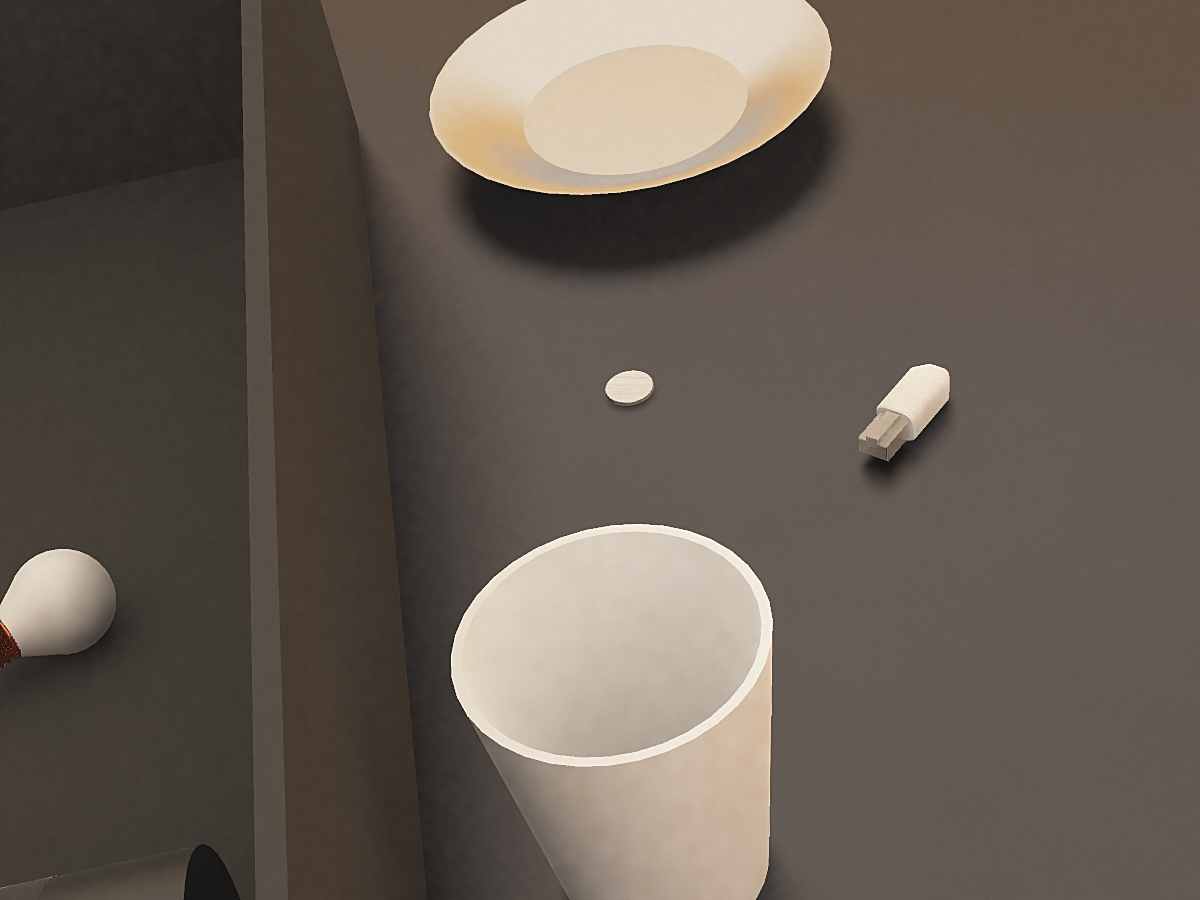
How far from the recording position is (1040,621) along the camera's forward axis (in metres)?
0.707

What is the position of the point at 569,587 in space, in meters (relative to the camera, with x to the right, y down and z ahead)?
(-0.009, 0.040, 0.635)

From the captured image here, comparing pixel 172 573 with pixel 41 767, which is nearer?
pixel 41 767

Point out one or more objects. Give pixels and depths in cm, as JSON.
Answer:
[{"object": "coin", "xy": [629, 388], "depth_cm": 82.5}, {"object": "plug", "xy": [906, 411], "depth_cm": 77.2}]

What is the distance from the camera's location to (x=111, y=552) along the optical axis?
805mm

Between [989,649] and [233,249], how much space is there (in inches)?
15.48

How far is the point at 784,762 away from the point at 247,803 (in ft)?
0.563

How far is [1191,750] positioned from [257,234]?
1.037 feet

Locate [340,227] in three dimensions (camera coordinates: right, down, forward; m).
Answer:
(-0.098, -0.084, 0.835)

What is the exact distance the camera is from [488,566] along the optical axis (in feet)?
2.526

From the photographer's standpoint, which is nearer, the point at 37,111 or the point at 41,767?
the point at 41,767

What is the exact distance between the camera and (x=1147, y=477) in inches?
29.38

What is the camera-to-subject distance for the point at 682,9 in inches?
39.31

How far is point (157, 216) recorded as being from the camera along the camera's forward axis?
965mm

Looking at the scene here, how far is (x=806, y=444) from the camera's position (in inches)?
31.02

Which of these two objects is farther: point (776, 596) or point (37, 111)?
point (37, 111)

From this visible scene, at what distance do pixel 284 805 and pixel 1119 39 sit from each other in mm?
602

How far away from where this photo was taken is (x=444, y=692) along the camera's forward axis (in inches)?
28.71
